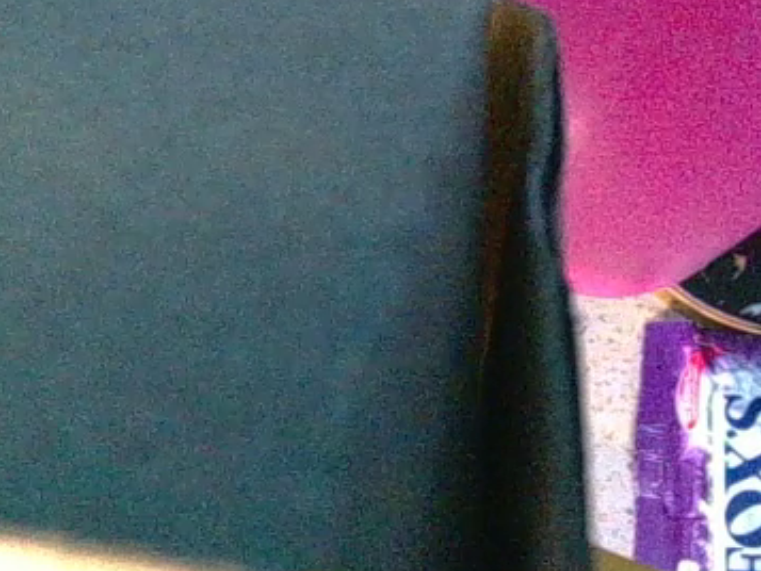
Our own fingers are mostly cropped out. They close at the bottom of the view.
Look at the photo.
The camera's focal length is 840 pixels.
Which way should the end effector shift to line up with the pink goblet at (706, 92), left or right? Easy: right.
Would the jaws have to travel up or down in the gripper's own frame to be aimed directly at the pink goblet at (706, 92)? The gripper should go up.
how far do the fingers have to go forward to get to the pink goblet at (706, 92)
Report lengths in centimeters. 6 cm more.
